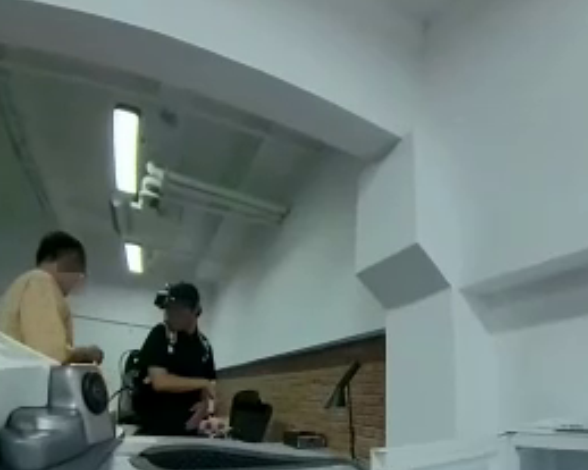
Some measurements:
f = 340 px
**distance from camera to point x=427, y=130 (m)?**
1.44 m

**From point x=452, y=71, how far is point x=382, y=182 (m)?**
0.70 m

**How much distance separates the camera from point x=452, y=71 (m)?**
1.56 m

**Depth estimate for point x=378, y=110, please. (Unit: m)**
1.50 m

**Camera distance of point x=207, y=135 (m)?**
3.46 m

